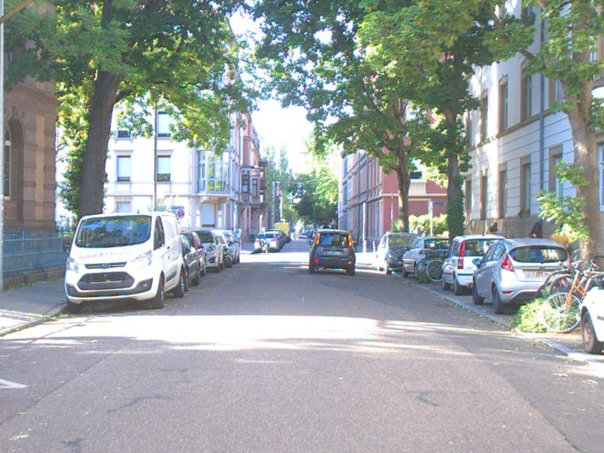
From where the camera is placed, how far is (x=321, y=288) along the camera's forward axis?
25.4m

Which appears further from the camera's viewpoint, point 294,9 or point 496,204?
point 496,204

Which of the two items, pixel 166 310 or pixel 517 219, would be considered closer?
pixel 166 310

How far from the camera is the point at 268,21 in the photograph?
94.9ft

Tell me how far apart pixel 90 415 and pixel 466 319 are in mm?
11346

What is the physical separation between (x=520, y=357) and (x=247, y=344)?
3.53 m

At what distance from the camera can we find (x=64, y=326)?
16616 millimetres

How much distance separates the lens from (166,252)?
67.7 feet

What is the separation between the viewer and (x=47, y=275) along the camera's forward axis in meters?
27.6

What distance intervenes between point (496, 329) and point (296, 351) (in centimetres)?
545

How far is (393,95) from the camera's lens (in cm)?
4236

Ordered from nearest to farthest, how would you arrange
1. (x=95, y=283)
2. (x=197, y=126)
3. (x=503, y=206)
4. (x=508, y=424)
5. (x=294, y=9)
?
(x=508, y=424) → (x=95, y=283) → (x=294, y=9) → (x=503, y=206) → (x=197, y=126)

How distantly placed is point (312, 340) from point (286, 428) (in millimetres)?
6022

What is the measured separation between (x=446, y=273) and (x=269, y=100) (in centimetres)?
2558

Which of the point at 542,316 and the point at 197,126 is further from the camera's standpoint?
the point at 197,126

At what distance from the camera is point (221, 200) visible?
7598 centimetres

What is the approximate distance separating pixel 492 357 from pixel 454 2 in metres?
7.22

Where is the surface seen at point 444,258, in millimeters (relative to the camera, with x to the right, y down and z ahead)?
(4416, 929, 30684)

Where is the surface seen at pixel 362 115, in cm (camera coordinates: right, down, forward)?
(285, -496, 4629)

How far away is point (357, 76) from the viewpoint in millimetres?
42734

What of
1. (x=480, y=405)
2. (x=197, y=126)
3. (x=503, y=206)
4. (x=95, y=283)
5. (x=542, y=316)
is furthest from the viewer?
(x=197, y=126)

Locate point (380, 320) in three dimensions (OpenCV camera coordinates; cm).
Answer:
(135, 154, 1706)

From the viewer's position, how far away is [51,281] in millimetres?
26115
